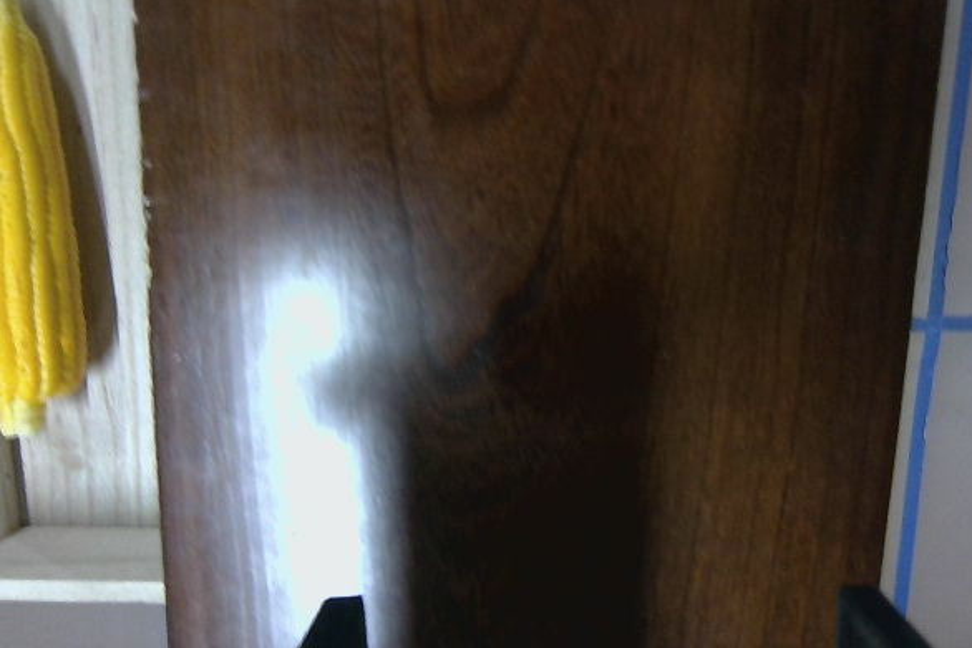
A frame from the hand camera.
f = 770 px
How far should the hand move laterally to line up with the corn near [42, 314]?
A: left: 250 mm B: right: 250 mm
A: left: 250 mm
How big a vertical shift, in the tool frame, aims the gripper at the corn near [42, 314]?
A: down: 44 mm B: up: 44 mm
B: up: 44 mm
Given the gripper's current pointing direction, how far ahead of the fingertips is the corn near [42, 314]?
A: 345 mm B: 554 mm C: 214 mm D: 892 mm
C: 214 mm
